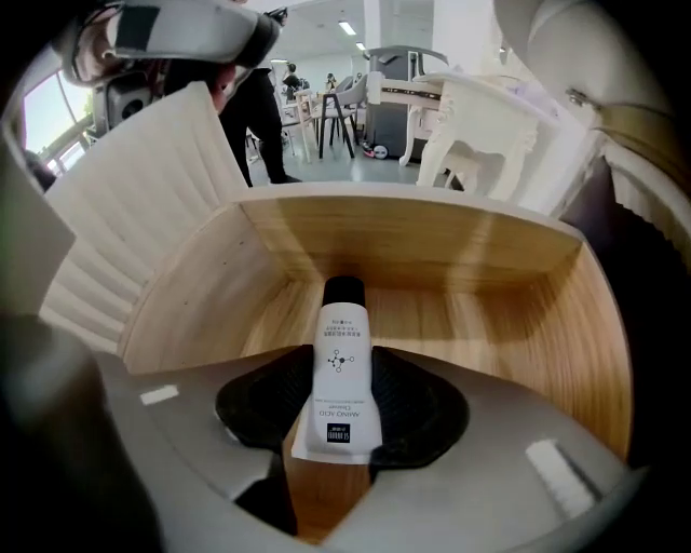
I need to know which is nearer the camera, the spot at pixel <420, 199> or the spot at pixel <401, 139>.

The spot at pixel <420, 199>.

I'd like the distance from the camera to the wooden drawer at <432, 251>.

103 mm.

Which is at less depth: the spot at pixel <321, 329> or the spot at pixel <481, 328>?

The spot at pixel <321, 329>.

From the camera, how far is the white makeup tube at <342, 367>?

87 mm.

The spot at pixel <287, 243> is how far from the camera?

116 mm.

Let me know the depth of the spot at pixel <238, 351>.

127 mm.

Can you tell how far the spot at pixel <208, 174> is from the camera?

70 mm.

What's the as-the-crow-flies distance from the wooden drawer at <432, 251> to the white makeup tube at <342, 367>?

94 mm.

